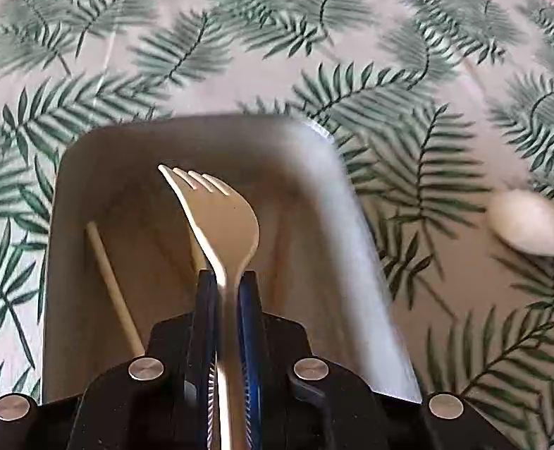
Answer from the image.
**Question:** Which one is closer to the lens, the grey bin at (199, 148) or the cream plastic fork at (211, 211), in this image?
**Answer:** The cream plastic fork

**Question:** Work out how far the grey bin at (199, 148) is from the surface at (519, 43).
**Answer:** Approximately 404 mm

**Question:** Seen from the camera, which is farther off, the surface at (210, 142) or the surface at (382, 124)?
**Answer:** The surface at (382, 124)

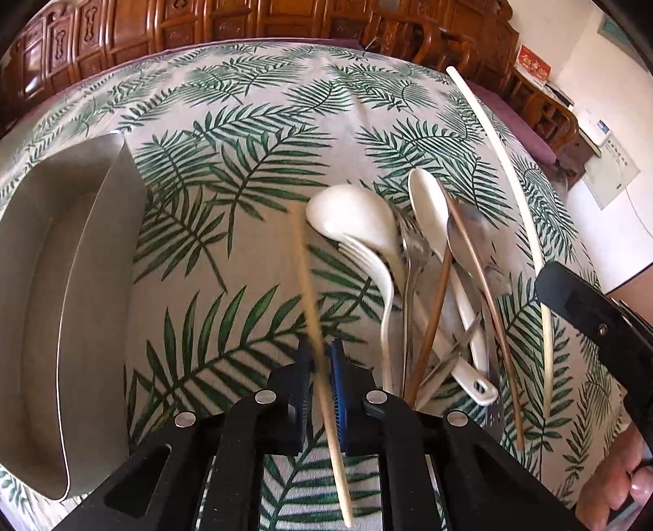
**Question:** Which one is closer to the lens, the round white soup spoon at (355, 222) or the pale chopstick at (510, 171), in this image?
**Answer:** The pale chopstick

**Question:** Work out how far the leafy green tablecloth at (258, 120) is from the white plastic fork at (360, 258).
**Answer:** Approximately 171 mm

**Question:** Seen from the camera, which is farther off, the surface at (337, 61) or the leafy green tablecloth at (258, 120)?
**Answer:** The surface at (337, 61)

